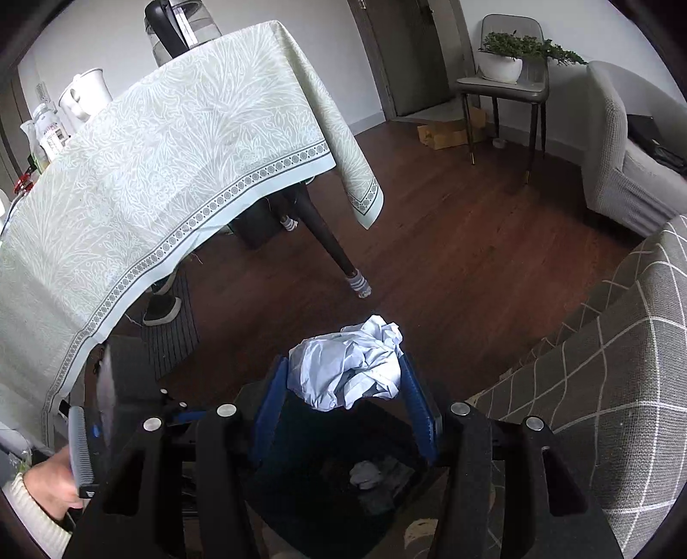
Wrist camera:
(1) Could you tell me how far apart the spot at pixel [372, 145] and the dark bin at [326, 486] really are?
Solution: About 177.2 cm.
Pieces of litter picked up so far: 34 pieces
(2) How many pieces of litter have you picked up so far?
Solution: I have picked up 34 pieces of litter so far.
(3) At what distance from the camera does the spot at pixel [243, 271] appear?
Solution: About 103.9 cm.
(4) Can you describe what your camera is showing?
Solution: My gripper is holding a crumpled white ball above a dark bin in a room with a dark wood floor, a cloth-covered table, a chair with a potted plant and a grey armchair.
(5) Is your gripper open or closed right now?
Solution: Closed around an object
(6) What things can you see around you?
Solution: I see a table with a patterned cloth, a chair, a potted plant, a cardboard box, an armchair, a checked blanket, a dark bin and a crumpled white ball.
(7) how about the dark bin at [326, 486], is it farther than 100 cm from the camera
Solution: No.
